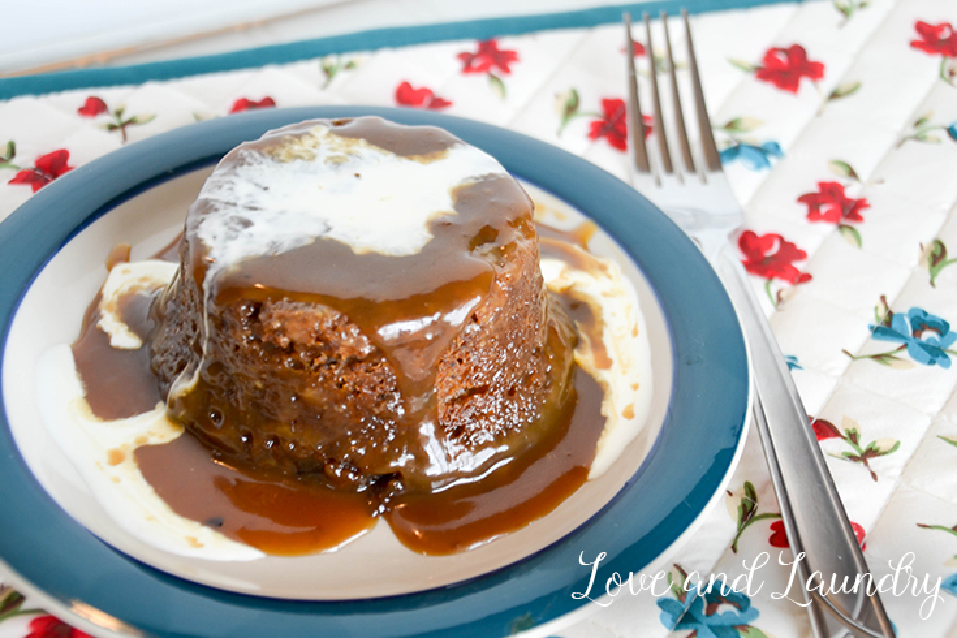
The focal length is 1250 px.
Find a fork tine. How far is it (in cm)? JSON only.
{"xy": [701, 106], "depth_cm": 32.4}
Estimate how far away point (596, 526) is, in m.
0.221
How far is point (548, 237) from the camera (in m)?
0.285
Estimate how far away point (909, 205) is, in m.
0.317
